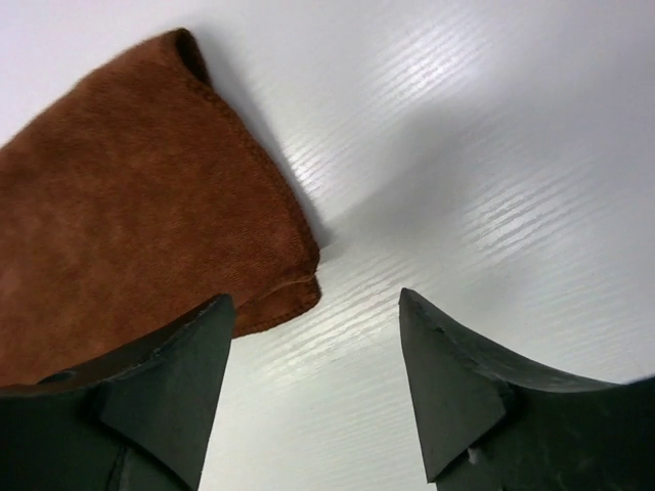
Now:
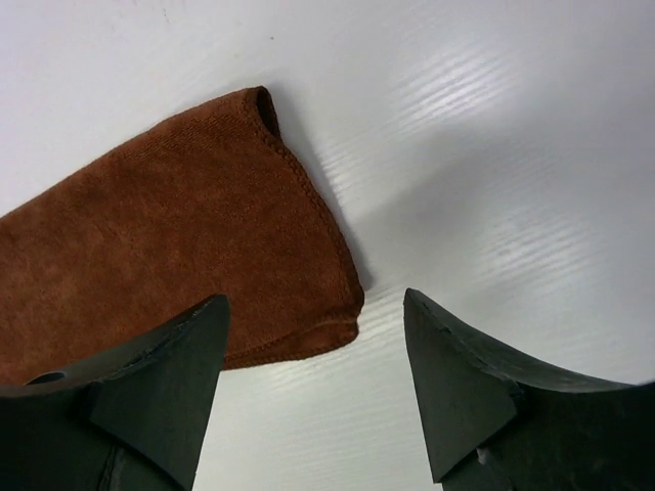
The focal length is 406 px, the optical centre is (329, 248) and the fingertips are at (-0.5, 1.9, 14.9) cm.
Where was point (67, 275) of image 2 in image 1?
[7, 267]
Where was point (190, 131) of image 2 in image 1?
[111, 86]
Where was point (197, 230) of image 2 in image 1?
[136, 201]
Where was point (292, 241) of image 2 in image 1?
[237, 201]
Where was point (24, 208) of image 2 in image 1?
out of view
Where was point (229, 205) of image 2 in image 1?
[167, 168]
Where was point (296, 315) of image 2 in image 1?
[252, 282]
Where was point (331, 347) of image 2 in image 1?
[293, 313]
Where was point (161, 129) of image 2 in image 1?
[79, 88]
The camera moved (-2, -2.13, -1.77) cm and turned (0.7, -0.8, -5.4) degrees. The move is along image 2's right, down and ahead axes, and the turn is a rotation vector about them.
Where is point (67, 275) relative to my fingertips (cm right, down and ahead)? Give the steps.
In image 1: (7, 267)
Lens distortion: small
With the camera's turn undone = (7, 267) rotated by (-0.7, 0.8, 5.4) degrees = (15, 242)
Parallax in x = 15 − 67 = -52 px
Pixels from centre = 15 − 329 = -314 px
Depth = (focal length × move right − pixels from centre × move ahead) / parallax = (406 × (-2) − (-314) × (-1.77)) / (-52) = (-812 − 555.78) / (-52) = -1367.78 / (-52) = 26.3 cm
Right of the camera ≈ -17.2 cm
Down from the camera ≈ 1.8 cm
Offset = (right, down, depth) − fingertips = (-17.2, 1.8, 26.3) − (-0.5, 1.9, 14.9) = (-16.7, -0.1, 11.4) cm
Would the fingertips close on that exact spot? no
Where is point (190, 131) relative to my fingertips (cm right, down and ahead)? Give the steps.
In image 1: (111, 86)
Lens distortion: small
With the camera's turn undone = (111, 86) rotated by (-0.7, 0.8, 5.4) degrees = (135, 74)
Parallax in y = 74 − 131 = -57 px
Pixels from centre = 74 − 248 = -174 px
Depth = (focal length × move down − pixels from centre × move ahead) / parallax = (406 × (-2.13) − (-174) × (-1.77)) / (-57) = (-864.78 − 307.98) / (-57) = -1172.76 / (-57) = 20.6 cm
Right of the camera = (x − centre x) × depth / focal length = (190 − 329) × 20.6 / 406 = -7.1 cm
Down from the camera = (y − centre y) × depth / focal length = (131 − 248) × 20.6 / 406 = -5.9 cm
Offset = (right, down, depth) − fingertips = (-7.1, -5.9, 20.6) − (-0.5, 1.9, 14.9) = (-6.6, -7.8, 5.7) cm
Would the fingertips close on that exact spot? no
